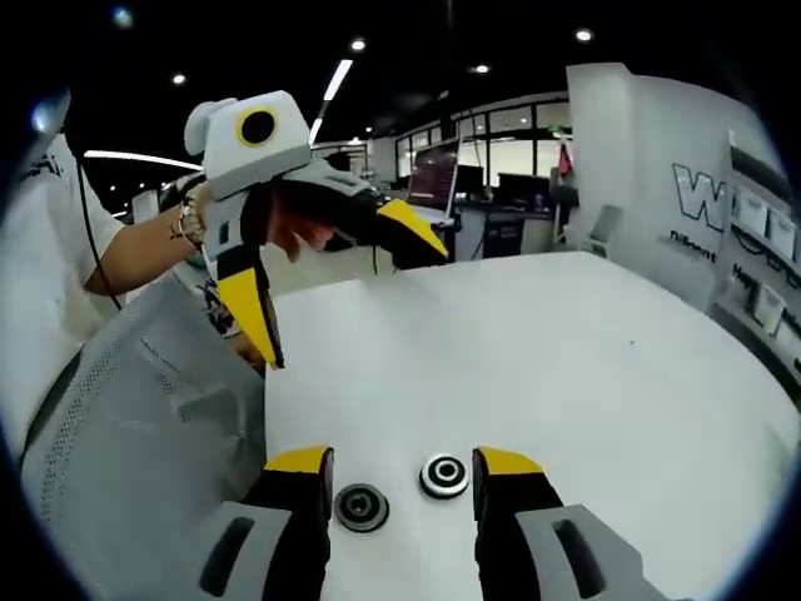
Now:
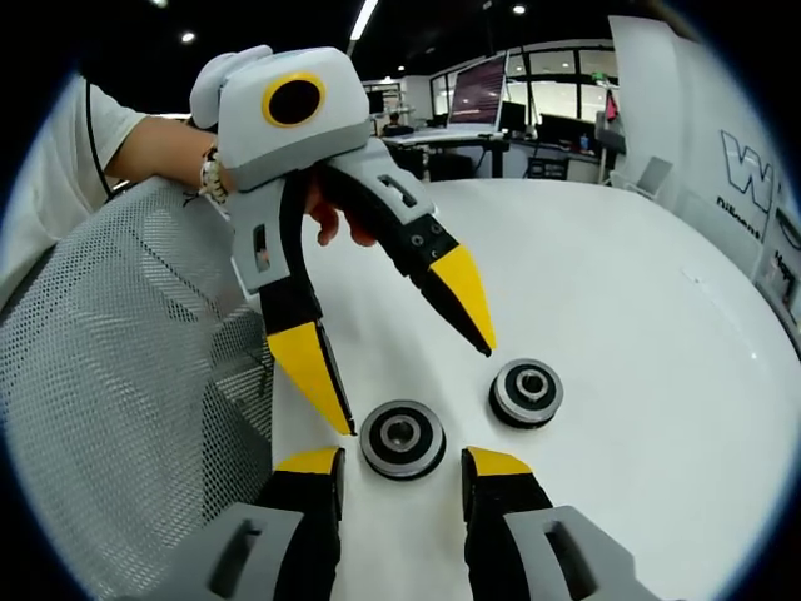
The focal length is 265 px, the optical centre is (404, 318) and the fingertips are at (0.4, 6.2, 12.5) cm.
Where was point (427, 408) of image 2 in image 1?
[375, 488]
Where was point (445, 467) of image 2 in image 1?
[391, 524]
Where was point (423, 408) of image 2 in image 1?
[373, 489]
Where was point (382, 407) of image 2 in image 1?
[346, 488]
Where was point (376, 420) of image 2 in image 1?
[343, 496]
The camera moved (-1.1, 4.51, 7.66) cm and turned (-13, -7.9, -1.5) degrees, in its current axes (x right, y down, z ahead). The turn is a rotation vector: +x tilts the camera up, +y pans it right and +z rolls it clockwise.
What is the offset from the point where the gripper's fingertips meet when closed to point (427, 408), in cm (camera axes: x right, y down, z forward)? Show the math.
Same point in image 1: (375, 488)
Lens distortion: too large to triangulate
Estimated depth ≈ 13.3 cm
Right of the camera ≈ 1.2 cm
Down from the camera ≈ 4.7 cm
Offset = (right, down, depth) - fingertips = (1.2, 4.7, 13.3) - (0.4, 6.2, 12.5) = (0.8, -1.5, 0.8) cm
Is that point where the fingertips would close? maybe
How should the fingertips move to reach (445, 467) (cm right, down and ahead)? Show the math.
Same point in image 1: (391, 524)
Lens distortion: too large to triangulate
Estimated depth ≈ 12.3 cm
Right of the camera ≈ 2.2 cm
Down from the camera ≈ 7.9 cm
Offset = (right, down, depth) - fingertips = (2.2, 7.9, 12.3) - (0.4, 6.2, 12.5) = (1.8, 1.7, -0.2) cm
Is that point where the fingertips would close? maybe
